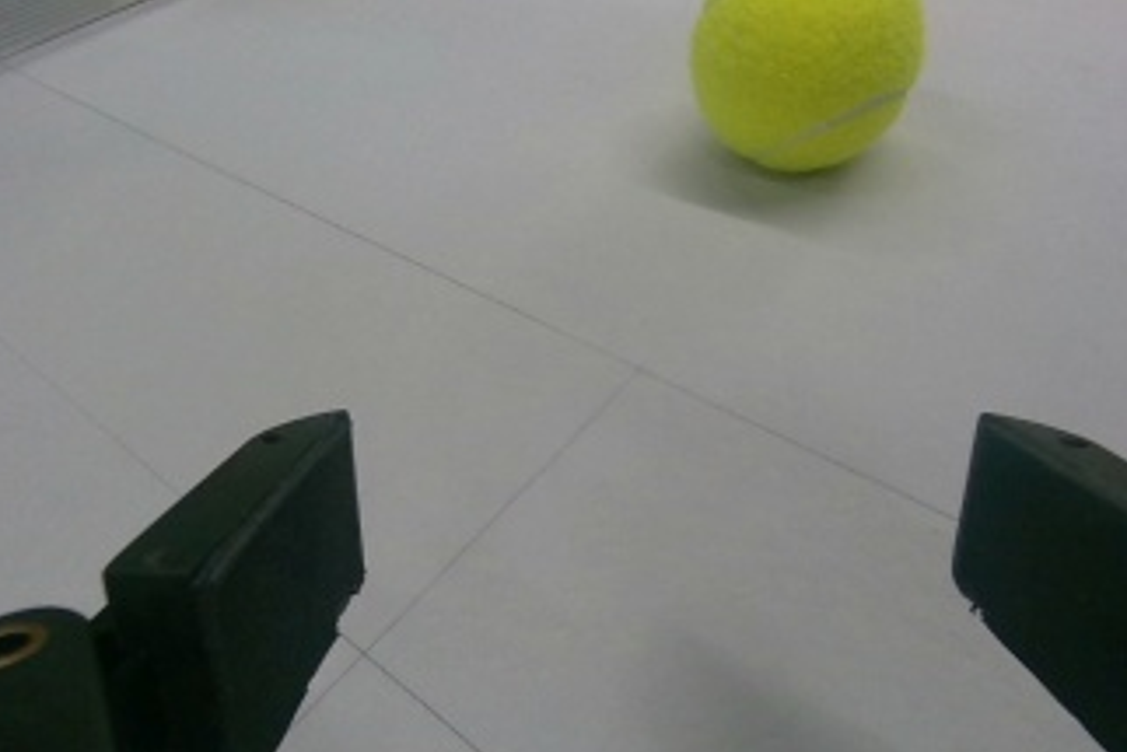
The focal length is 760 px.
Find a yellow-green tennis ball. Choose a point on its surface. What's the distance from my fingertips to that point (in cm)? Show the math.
Where the fingertips would meet: at (647, 459), depth ≈ 11.2 cm
Yellow-green tennis ball: at (806, 61), depth ≈ 20.1 cm
Ahead = object depth − fingertip depth = 20.1 − 11.2 = 8.9 cm
Right of the fingertips ≈ 5.0 cm
Down from the fingertips ≈ -10.1 cm
Total distance = √(ahead² + right² + down²) = √(8.9² + 5.0² + (-10.1)²) = 14.4 cm
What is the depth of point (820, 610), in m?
0.147
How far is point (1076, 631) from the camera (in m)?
0.079
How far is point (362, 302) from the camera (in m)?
0.219
